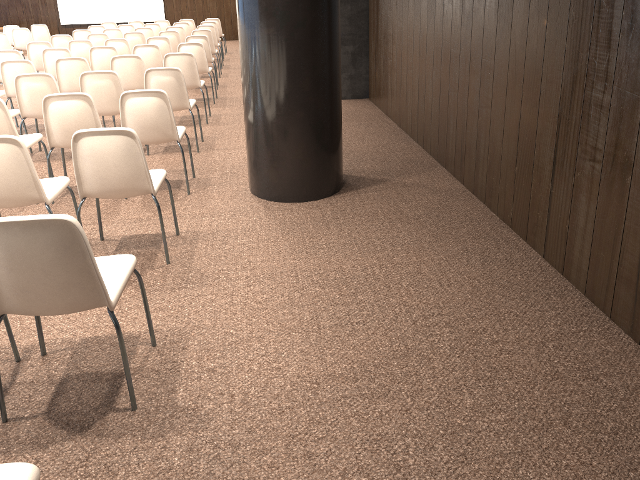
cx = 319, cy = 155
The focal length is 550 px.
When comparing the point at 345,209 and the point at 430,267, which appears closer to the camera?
the point at 430,267

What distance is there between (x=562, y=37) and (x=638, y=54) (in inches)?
24.1

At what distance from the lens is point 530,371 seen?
7.80 ft

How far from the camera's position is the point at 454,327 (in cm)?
269

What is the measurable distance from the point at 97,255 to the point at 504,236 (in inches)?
105

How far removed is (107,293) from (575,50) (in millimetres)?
2522

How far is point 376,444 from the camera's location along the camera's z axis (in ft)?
6.64

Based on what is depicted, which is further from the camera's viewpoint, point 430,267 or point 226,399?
point 430,267

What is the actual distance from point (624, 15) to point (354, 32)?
545 centimetres

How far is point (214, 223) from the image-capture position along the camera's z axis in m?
3.95

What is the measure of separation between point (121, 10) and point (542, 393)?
16.6m

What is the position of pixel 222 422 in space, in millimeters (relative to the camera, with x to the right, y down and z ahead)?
(-381, 1048, 2146)

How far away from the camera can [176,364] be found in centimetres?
249

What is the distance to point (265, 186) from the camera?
4320 millimetres

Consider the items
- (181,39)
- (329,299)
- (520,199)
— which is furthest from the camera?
(181,39)

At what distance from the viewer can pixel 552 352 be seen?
249 cm

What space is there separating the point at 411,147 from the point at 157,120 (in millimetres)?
2606

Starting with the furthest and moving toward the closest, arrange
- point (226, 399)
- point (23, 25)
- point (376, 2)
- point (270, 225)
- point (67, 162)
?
point (23, 25) > point (376, 2) > point (67, 162) > point (270, 225) > point (226, 399)

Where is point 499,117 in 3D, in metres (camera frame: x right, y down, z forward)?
(1.25, -0.26, 3.80)

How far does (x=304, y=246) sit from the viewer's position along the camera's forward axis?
357 cm

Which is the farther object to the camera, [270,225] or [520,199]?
[270,225]

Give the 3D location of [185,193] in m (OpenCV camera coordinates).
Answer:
(-1.11, 0.32, 4.54)

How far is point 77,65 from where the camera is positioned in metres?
6.35
